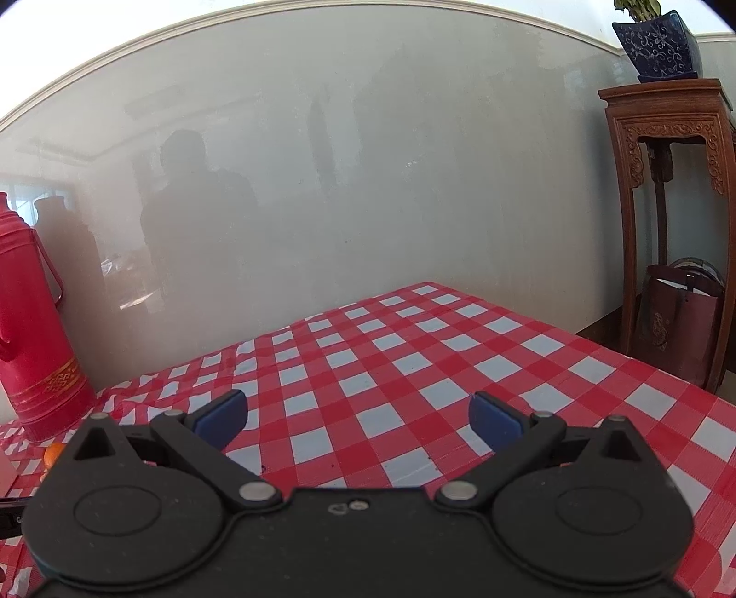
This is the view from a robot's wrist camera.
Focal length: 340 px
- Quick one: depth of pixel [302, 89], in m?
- Roughly 0.453 metres.
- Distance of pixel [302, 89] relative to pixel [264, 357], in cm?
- Roughly 40.9 centimetres.
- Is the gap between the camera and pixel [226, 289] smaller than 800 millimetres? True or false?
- True.
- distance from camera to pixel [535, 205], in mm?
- Roughly 622 millimetres.
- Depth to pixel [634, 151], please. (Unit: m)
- Roughly 0.498 metres.
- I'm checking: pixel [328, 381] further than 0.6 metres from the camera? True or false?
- False.
